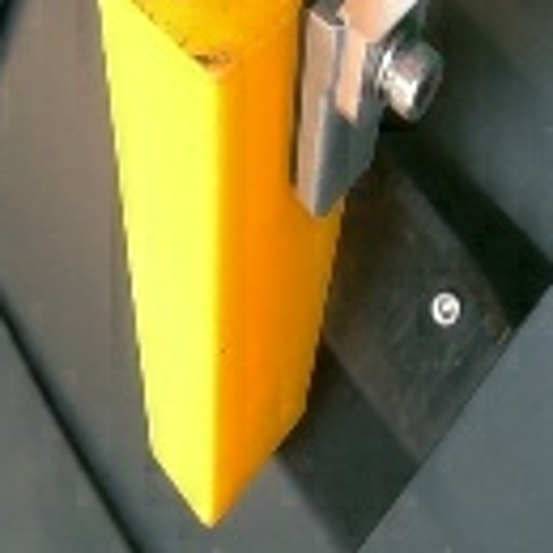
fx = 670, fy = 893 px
The surface at 91,529 is further than the surface at 185,65 by how much (mm)? Format: JSON Answer: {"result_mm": 247}
How far into the scene is the surface at 27,538, counting from the camera (mm)? Format: JSON Answer: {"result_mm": 357}
Can you measure the surface at 27,538 to the surface at 14,470 (mm)? Format: JSON Answer: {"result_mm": 30}
Less than 100 millimetres between the lens and the surface at 393,533? Format: JSON Answer: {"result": false}
I want to know how far the surface at 2,125 is from the surface at 185,65. (in mm) Format: JSON Answer: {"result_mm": 315}
Can you tell me which is farther away, the surface at 236,376 or the surface at 14,470? Format: JSON Answer: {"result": "surface at 14,470"}
Please report the distance between the lens and the surface at 2,125. (in mm) Format: JSON Answer: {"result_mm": 386}
